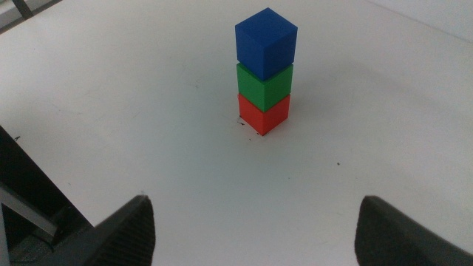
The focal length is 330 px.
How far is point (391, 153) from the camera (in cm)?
44.2
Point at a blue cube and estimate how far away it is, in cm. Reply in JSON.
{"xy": [264, 32], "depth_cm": 35.5}
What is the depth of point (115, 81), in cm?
53.9
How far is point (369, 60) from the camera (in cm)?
53.5
